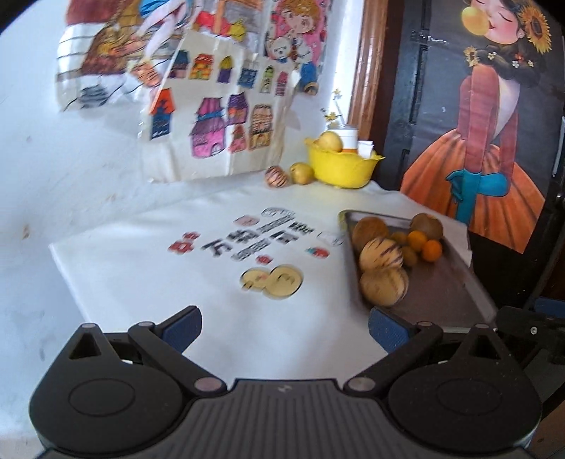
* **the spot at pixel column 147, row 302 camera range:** 0.22 m.
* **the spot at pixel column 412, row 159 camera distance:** 0.84 m.
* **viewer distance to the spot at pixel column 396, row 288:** 0.24 m.
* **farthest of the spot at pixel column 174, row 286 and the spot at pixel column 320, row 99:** The spot at pixel column 320, row 99.
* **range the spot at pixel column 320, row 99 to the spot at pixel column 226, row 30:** 0.39 m.
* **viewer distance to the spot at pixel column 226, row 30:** 0.34 m.
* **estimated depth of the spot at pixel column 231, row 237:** 0.35 m.
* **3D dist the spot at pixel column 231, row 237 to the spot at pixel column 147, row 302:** 0.16 m.
